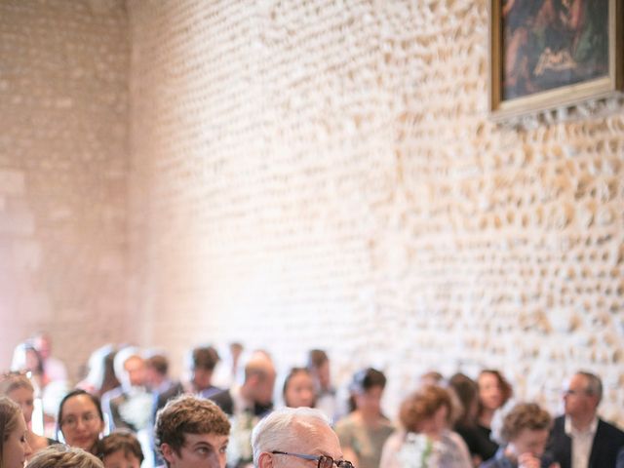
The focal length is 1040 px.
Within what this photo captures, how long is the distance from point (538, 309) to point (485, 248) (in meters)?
0.80

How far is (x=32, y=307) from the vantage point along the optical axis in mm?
14523

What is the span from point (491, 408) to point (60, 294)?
30.2ft

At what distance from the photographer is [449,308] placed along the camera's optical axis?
29.3 ft

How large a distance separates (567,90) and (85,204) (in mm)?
9124

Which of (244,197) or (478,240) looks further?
(244,197)

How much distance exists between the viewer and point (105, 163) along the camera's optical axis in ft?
50.3

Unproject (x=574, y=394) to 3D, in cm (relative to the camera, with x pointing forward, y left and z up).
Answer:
(565, -143, -87)

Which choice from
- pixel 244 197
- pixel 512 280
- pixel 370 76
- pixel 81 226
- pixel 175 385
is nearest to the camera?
pixel 175 385

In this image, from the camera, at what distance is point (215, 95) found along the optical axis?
43.5 ft

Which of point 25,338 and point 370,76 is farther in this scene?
point 25,338

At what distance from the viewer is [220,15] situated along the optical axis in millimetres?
13172

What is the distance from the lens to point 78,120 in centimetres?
1511

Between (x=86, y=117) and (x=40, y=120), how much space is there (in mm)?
677

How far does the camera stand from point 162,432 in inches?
137

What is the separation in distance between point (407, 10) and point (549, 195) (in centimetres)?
259

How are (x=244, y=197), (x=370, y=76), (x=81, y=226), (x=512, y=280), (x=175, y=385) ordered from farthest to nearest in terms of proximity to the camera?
1. (x=81, y=226)
2. (x=244, y=197)
3. (x=370, y=76)
4. (x=512, y=280)
5. (x=175, y=385)

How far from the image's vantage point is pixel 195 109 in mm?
13828

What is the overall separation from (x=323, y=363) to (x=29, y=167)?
8.03m

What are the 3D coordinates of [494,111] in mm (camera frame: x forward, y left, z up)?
(8383, -1476, 988)

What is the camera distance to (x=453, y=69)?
897 centimetres

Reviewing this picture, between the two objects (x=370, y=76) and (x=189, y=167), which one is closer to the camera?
(x=370, y=76)

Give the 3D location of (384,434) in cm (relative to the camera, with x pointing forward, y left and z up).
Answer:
(584, -41, -113)
